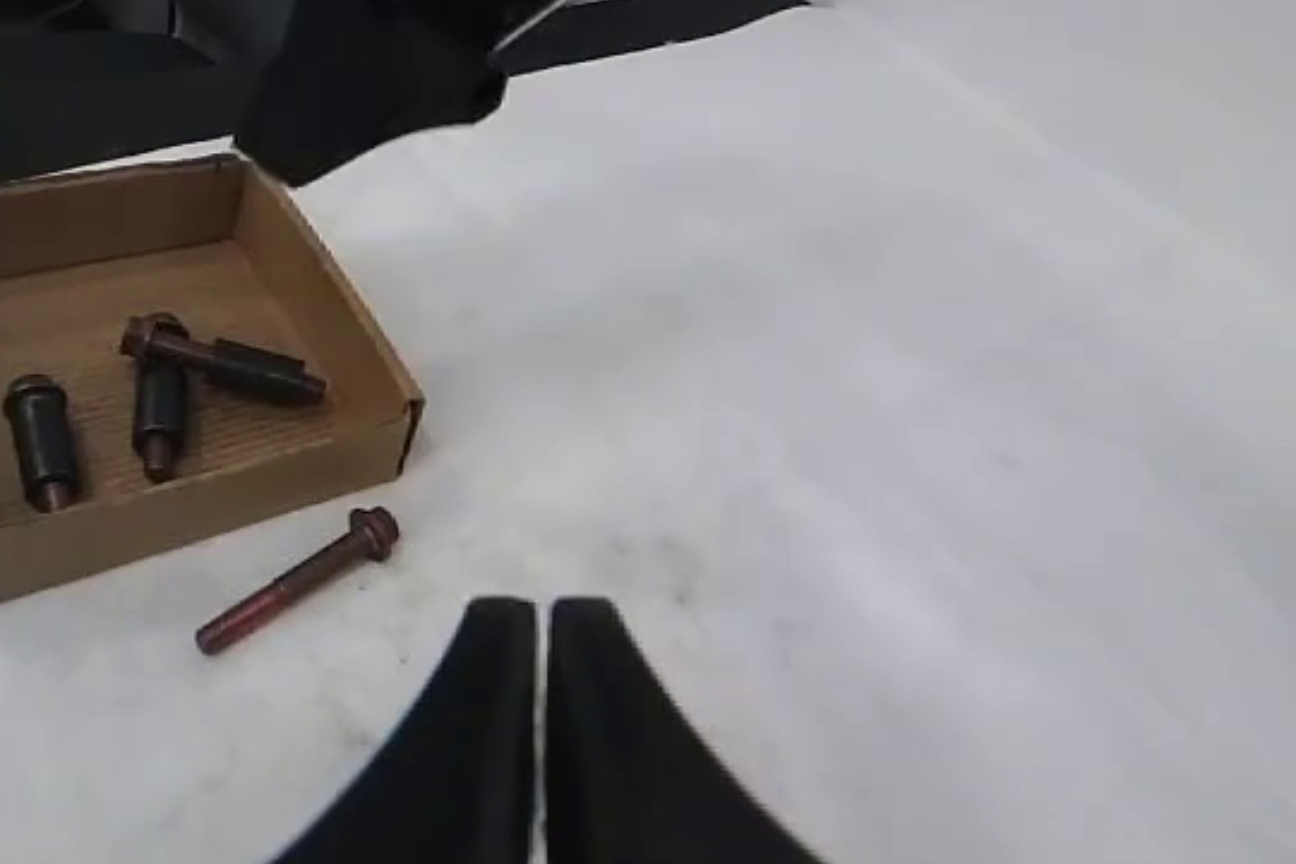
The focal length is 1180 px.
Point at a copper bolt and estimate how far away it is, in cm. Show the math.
Location: (370, 538)
Opposite edges: (198, 632), (394, 521)
Apparent size = √((394 − 198)² + (632 − 521)²) = 225 px
Physical size ≈ 7.1 cm
Distance = focal length × physical size ÷ apparent size = 1180 × 7.1 ÷ 225 = 37.2 cm
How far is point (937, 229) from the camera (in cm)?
64.8
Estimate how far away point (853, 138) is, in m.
0.705
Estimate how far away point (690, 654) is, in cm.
40.4
